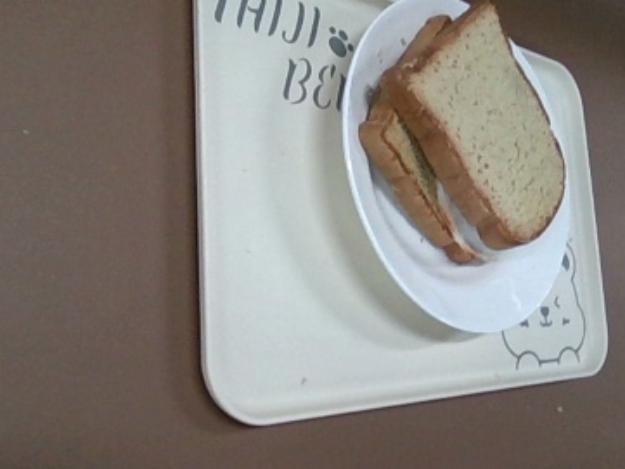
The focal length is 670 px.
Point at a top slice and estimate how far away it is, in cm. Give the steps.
Position in the image: (476, 118)
Edge pixels: (437, 45), (546, 226)
Size in pixels = √((546 − 437)² + (226 − 45)²) = 211 px
Real size ≈ 13.8 cm
Distance from the camera = focal length × real size / size in pixels = 670 × 13.8 / 211 = 43.8 cm
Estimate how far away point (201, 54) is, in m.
0.353
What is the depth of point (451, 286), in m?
0.431
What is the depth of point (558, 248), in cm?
50.0
